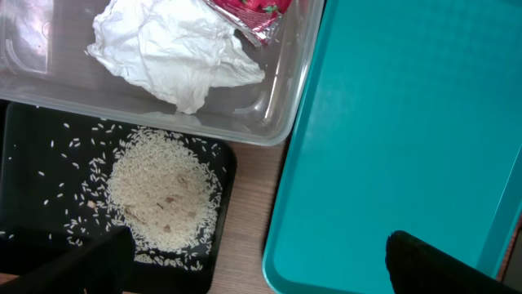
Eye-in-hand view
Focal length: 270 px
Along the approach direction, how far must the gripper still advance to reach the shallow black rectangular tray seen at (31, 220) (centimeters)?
17 cm.
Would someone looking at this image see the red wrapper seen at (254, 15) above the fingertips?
Yes.
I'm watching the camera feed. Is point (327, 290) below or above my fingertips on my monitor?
Below.
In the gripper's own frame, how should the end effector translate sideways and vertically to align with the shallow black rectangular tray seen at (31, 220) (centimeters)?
27 cm to the left / 14 cm down.
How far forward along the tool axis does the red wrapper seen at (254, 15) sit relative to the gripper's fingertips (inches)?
8 in.
